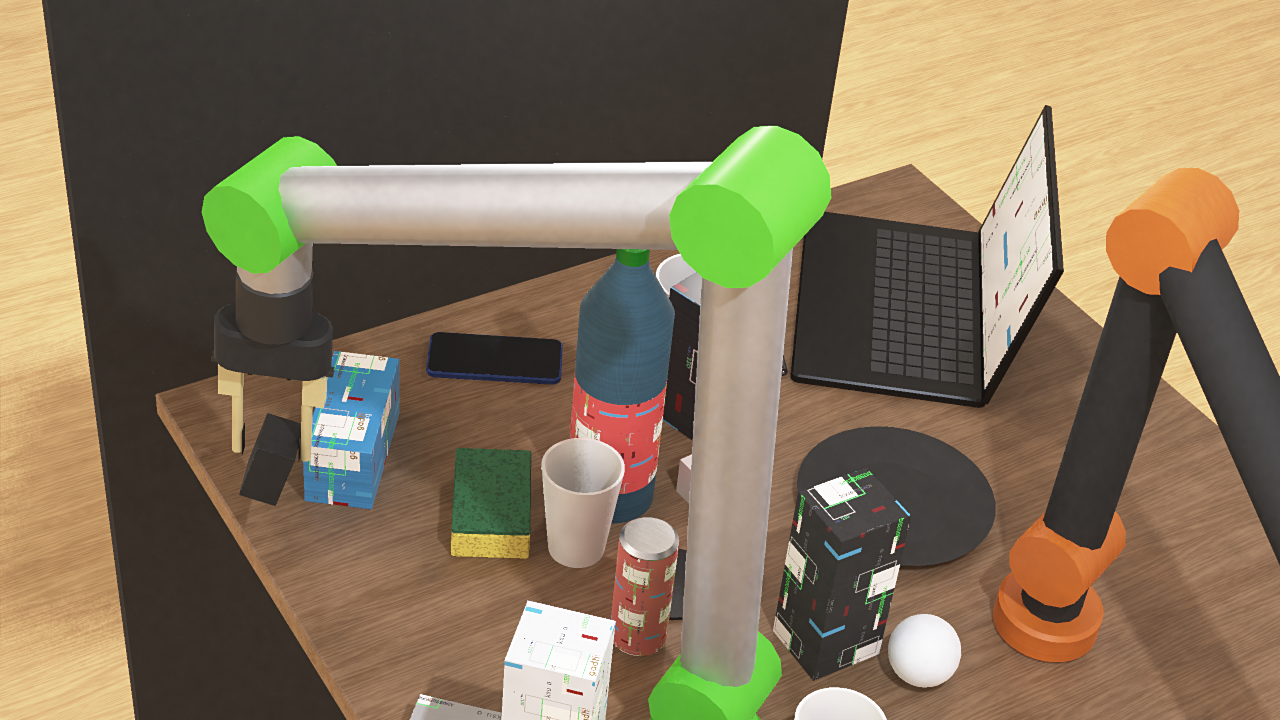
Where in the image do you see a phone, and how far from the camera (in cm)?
(494,358), 211.1 cm

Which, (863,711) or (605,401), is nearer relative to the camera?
(863,711)

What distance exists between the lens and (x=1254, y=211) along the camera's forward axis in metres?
4.099

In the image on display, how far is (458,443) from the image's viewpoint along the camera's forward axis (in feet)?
6.619

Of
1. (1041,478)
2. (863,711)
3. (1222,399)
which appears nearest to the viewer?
(1222,399)

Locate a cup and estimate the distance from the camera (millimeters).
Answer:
[585, 511], 1836 millimeters

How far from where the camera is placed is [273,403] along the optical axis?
204.1 centimetres

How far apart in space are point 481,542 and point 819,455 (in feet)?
1.217

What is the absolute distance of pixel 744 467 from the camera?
1476mm

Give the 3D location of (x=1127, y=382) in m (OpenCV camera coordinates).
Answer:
(0.406, 0.019, 1.653)

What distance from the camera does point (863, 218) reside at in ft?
7.726

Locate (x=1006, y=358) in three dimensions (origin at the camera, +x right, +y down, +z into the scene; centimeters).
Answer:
(38.3, -0.2, 207.6)

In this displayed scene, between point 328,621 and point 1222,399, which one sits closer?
point 1222,399

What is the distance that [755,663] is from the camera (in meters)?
1.650

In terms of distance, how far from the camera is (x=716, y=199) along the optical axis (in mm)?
1322

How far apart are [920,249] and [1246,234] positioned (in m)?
1.946

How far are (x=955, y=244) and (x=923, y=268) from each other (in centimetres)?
6.7

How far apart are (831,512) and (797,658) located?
178mm

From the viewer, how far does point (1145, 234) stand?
1554 mm
